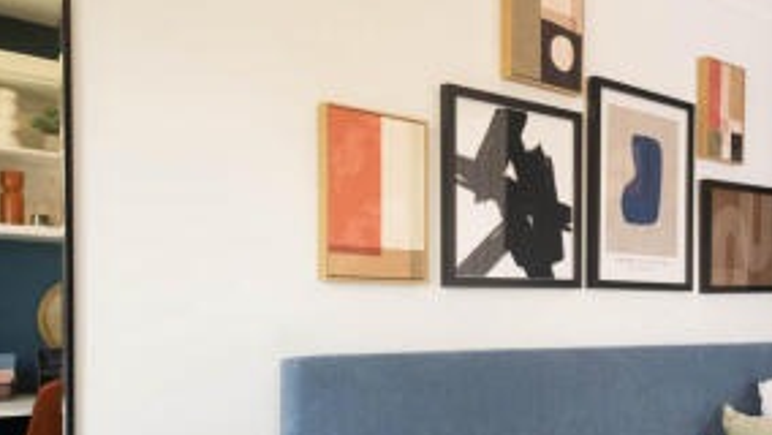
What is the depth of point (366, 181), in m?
1.60
